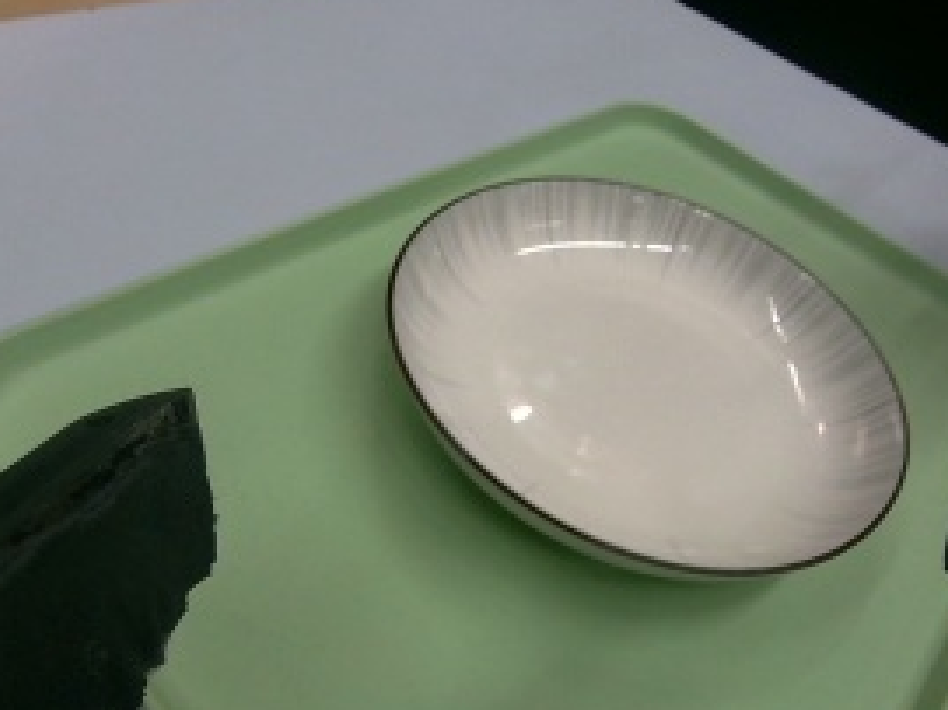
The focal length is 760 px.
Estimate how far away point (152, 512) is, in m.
0.07
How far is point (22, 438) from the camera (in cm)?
21.4
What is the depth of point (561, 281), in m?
0.30
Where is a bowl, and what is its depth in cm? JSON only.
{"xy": [648, 372], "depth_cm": 28.7}
